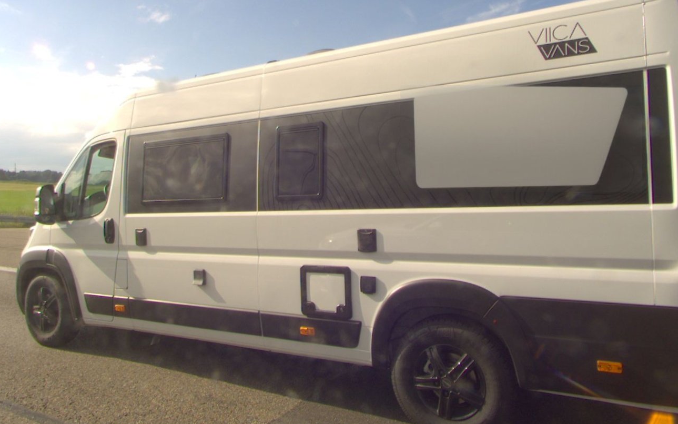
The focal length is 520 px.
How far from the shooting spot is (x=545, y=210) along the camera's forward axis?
294 cm

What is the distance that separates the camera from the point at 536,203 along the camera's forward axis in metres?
2.95

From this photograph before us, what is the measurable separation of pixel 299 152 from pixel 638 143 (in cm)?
215

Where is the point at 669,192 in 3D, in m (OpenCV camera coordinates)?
(1.60, -0.10, 2.68)

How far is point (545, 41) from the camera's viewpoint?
2.97 m

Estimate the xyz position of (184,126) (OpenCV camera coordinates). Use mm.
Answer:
(-1270, -673, 4128)

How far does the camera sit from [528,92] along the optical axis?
2.97m

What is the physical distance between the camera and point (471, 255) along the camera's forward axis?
309cm

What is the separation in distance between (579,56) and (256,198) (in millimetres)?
2210

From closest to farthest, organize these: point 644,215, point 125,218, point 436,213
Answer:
point 644,215
point 436,213
point 125,218

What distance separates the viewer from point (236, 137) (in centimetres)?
400

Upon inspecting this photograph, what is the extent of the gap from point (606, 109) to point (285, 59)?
209cm

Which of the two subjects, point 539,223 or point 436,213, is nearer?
point 539,223

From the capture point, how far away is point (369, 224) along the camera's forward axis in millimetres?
3354

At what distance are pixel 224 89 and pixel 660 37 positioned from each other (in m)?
2.82

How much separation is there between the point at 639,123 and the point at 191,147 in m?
3.03

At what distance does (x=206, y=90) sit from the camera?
161 inches

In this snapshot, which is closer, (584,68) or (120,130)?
(584,68)

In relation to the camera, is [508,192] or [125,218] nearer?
[508,192]

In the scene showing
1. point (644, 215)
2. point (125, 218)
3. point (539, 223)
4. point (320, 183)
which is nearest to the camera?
point (644, 215)

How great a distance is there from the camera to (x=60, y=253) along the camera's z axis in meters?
4.87

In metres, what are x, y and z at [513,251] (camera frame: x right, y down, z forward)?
(0.96, 0.21, 3.01)

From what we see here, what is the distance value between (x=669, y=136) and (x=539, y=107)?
0.60 meters
